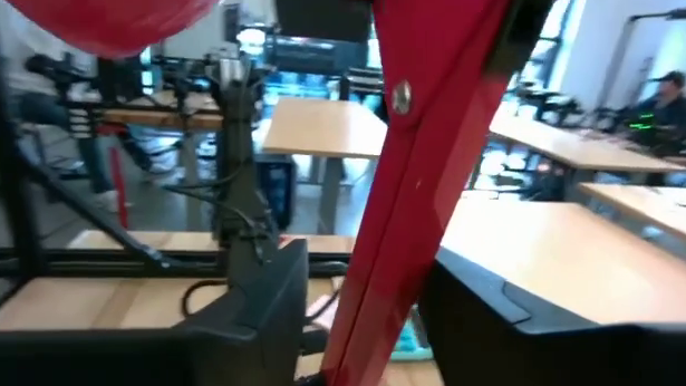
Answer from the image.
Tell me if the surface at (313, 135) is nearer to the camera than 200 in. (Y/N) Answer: Y
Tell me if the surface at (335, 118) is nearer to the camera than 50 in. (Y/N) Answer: N
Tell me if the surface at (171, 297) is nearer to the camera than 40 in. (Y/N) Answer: Y
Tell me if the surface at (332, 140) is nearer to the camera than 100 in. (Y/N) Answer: Y
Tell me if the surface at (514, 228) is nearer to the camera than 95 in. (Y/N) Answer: Y
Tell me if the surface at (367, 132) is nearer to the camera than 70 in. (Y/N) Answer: N
